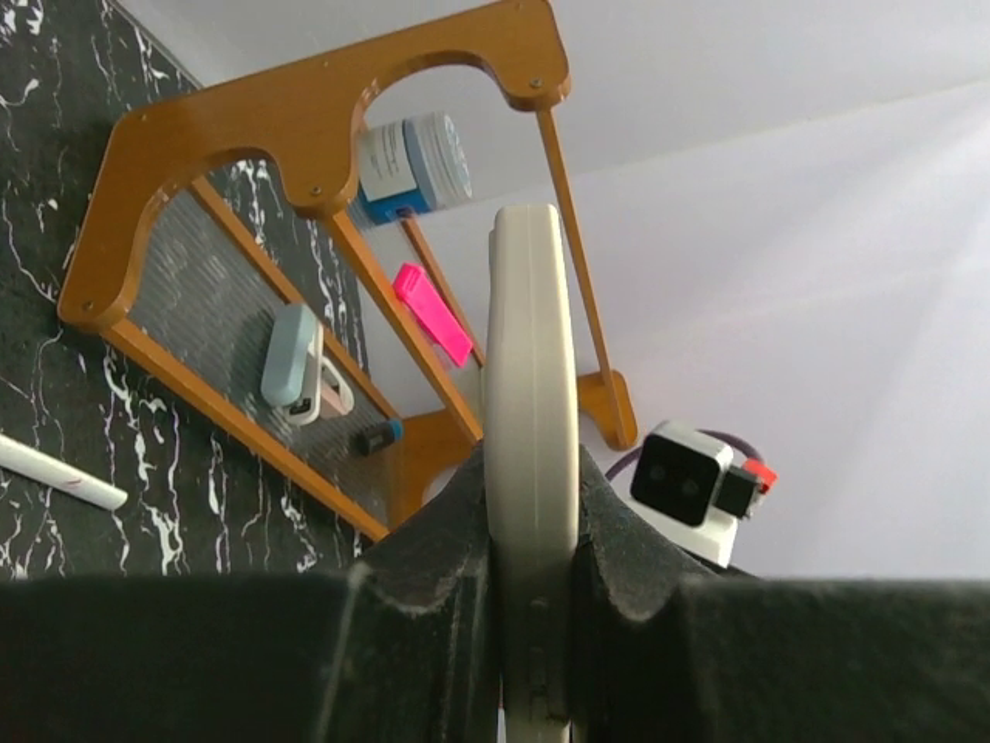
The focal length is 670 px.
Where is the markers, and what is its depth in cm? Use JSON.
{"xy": [10, 454], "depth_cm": 31.1}
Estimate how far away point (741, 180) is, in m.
0.871
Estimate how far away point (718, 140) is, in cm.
88.7
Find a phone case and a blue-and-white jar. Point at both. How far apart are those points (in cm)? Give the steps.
Phone case: pixel (531, 311), depth ≈ 10.1 cm
Blue-and-white jar: pixel (413, 164), depth ≈ 44.2 cm
Gap in the image plane ≈ 15.6 cm
Depth gap = 44.2 − 10.1 = 34.1 cm
Straight-line distance = √(gap in the image plane² + depth gap²) = √(15.6² + 34.1²) = 37.5 cm
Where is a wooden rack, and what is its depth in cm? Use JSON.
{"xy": [302, 109], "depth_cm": 41.5}
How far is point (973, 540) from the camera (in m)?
0.728
